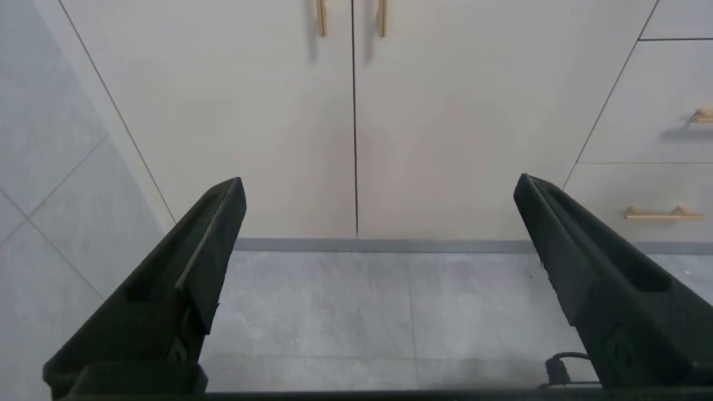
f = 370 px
The spot at pixel (427, 267) or the spot at pixel (695, 39): which one is farther away from the camera?
Answer: spot at pixel (427, 267)
Can you measure the double cabinet doors at (355, 111) to the spot at pixel (290, 31)? I need it in centimeters.
Answer: 16.5
Let me know the depth of the double cabinet doors at (355, 111). I need it in centimeters.
Answer: 62.7
Is the spot at pixel (290, 31) more than 22 cm from where the picture was taken? Yes or no?
Answer: Yes
